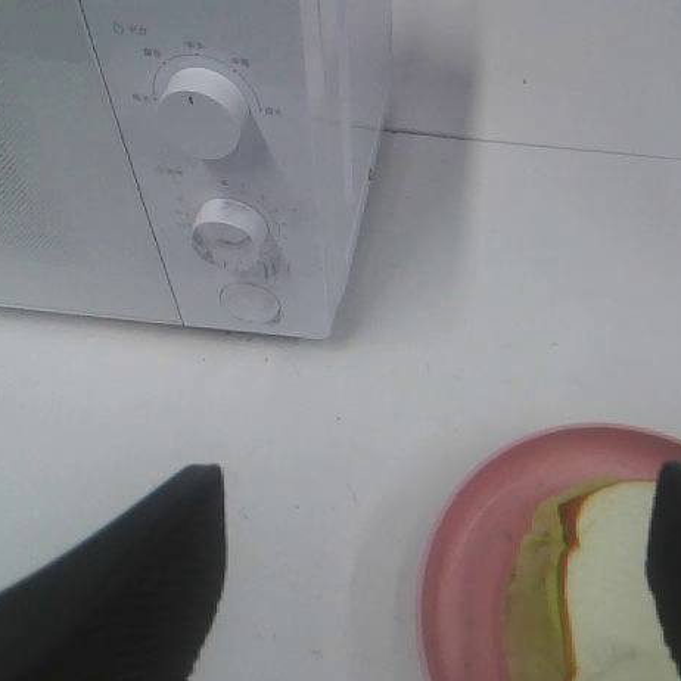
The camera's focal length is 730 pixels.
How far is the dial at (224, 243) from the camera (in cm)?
40.3
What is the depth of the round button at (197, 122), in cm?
33.6
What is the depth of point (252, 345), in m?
0.479
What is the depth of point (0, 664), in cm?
6.5
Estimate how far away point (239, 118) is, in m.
0.328
